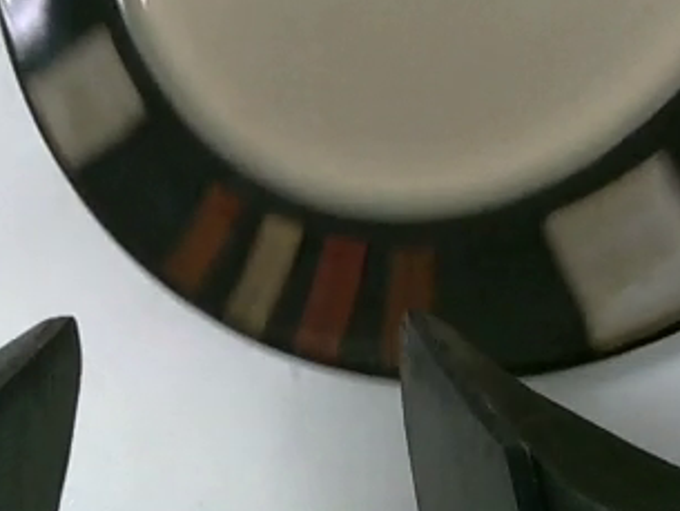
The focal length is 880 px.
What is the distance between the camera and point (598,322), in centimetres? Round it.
Close to 16 cm.
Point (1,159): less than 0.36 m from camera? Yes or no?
Yes.
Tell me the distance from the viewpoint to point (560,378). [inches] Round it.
7 in or so.
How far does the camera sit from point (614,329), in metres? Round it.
Close to 0.16 m.
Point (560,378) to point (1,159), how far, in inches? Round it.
7 in or so.
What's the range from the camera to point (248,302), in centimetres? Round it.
Point (248,302) sits about 21 cm away.
